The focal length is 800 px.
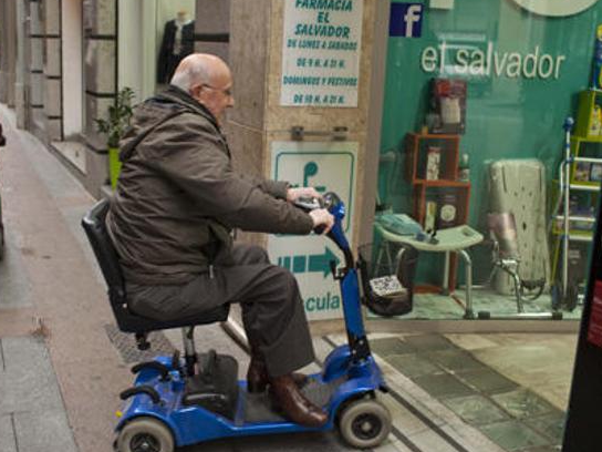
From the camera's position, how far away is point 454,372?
15.1ft

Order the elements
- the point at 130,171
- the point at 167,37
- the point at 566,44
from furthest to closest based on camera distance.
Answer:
the point at 167,37 > the point at 566,44 > the point at 130,171

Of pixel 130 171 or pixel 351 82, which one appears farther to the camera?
pixel 351 82

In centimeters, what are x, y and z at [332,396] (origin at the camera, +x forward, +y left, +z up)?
(362, -14, -77)

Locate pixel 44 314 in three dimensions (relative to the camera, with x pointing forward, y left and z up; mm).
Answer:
(5205, 1690, -580)

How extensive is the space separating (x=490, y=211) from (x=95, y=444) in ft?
10.6

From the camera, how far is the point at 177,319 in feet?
10.8

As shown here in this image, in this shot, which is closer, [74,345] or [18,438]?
[18,438]

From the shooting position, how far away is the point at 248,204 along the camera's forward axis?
3148 mm

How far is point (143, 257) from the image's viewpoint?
10.7ft

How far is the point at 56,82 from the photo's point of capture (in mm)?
12142

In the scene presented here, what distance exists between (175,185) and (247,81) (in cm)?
183

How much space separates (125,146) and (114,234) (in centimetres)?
37

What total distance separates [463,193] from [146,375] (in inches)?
108

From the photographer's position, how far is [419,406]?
13.4ft

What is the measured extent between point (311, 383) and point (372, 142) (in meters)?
1.82

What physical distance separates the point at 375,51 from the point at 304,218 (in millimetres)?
1989

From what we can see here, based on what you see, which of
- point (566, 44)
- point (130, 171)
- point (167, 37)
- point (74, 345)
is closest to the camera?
point (130, 171)

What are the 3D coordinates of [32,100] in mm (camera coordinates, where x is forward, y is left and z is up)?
(14673, 4969, 2326)

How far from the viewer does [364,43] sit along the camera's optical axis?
481cm

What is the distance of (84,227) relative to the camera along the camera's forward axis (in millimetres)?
3344

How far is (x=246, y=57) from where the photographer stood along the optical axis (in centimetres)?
491

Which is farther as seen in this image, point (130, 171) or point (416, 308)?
point (416, 308)
